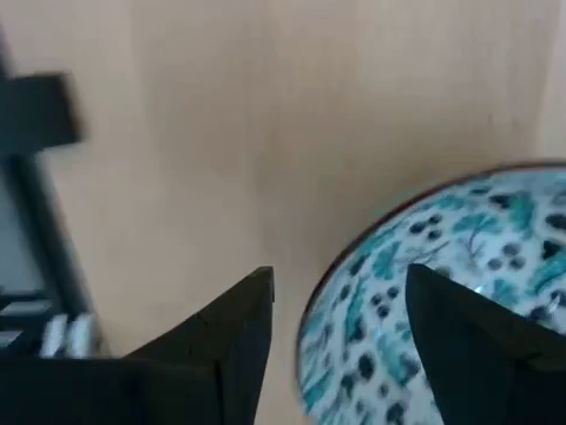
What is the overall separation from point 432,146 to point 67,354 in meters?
0.179

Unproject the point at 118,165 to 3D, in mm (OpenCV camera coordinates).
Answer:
(-62, -18, 147)

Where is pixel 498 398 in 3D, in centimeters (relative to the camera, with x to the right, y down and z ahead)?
(3.7, 3.2, 6.3)

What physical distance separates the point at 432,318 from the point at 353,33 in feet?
0.310

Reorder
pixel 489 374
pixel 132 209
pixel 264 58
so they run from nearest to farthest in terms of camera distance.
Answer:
1. pixel 489 374
2. pixel 264 58
3. pixel 132 209

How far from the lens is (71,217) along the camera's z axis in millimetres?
155

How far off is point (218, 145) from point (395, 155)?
67mm

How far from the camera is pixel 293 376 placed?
0.617 feet

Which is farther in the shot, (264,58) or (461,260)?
(461,260)

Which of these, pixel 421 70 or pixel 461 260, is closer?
pixel 421 70

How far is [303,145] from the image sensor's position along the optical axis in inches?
5.62

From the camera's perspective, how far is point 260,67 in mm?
132

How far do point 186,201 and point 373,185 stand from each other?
0.241 ft

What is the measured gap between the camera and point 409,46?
129 millimetres

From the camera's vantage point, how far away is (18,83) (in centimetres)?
13.2

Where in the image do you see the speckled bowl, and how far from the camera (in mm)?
[522,254], 149 mm

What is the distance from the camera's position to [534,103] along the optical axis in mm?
136

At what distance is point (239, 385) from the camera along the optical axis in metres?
0.070
